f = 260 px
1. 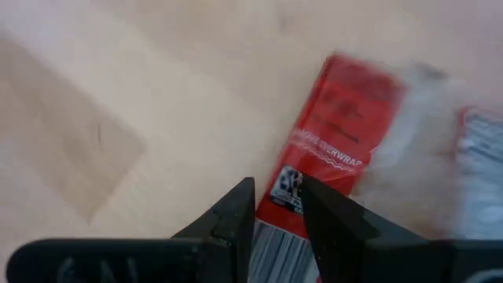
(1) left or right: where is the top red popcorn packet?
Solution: right
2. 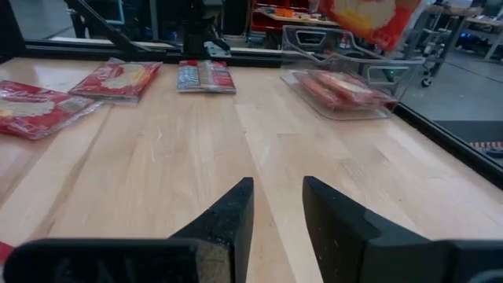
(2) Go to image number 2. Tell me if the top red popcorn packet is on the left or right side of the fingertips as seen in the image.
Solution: right
